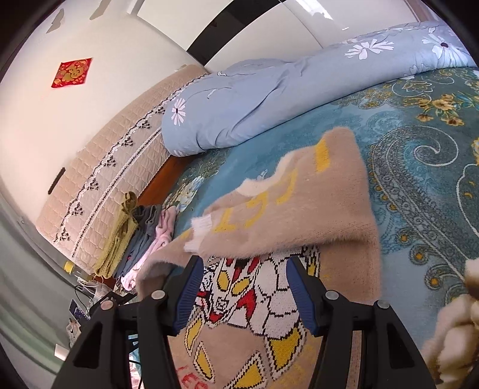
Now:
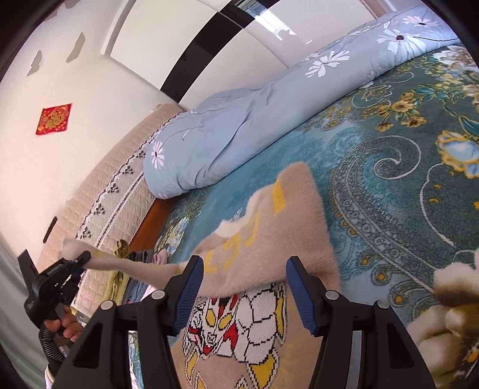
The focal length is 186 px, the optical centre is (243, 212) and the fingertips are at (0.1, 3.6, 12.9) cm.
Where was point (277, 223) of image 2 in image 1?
[320, 182]
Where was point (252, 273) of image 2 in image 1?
[285, 232]
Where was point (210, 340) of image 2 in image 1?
[220, 306]
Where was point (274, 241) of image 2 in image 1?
[315, 199]
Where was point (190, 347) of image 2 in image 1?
[195, 312]
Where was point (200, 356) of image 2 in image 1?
[205, 323]
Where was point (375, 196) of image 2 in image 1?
[415, 178]
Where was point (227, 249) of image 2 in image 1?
[251, 206]
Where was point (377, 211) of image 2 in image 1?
[417, 191]
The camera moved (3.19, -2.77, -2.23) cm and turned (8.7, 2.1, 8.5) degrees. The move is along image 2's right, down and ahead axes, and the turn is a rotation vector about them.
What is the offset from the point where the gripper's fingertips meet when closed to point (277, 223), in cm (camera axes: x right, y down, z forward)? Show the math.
Same point in image 1: (320, 182)
Lens distortion: too large to triangulate
Estimated depth ≈ 21.3 cm
Right of the camera = (x - centre x) × depth / focal length = (277 - 243) × 21.3 / 186 = 3.9 cm
Down from the camera = (y - centre y) × depth / focal length = (223 - 212) × 21.3 / 186 = 1.3 cm
Offset = (right, down, depth) - fingertips = (3.9, 1.3, 21.3) - (0.1, 3.6, 12.9) = (3.8, -2.3, 8.4) cm
Between the fingers? no
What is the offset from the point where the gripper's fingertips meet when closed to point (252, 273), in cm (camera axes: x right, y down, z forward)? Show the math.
Same point in image 1: (285, 232)
Lens distortion: small
With the camera's turn undone = (285, 232) rotated by (-8.7, -2.1, -8.5) degrees = (284, 255)
Parallax in x = 284 - 252 = 32 px
Pixels from centre = 284 - 243 = 41 px
Depth = (focal length × move right - pixels from centre × move ahead) / parallax = (186 × 3.19 - 41 × (-2.23)) / 32 = (593.34 - (-91.43)) / 32 = 684.77 / 32 = 21.4 cm
Right of the camera ≈ 1.0 cm
Down from the camera ≈ 7.3 cm
Offset = (right, down, depth) - fingertips = (1.0, 7.3, 21.4) - (0.1, 3.6, 12.9) = (0.9, 3.7, 8.5) cm
Between the fingers? no
